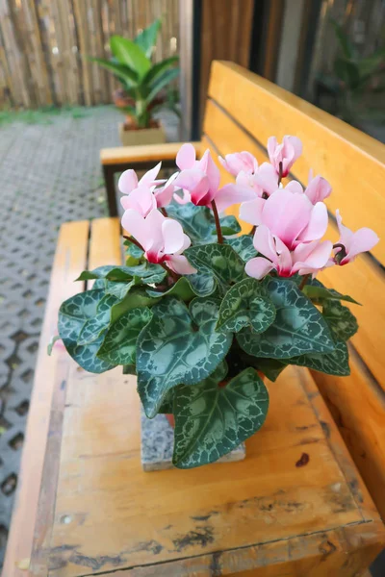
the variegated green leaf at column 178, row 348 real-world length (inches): 4.6
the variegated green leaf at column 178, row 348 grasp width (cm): 7.6
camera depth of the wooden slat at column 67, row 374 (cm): 80.5
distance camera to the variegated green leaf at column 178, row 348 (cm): 55.0
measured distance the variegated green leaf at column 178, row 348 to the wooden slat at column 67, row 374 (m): 0.308
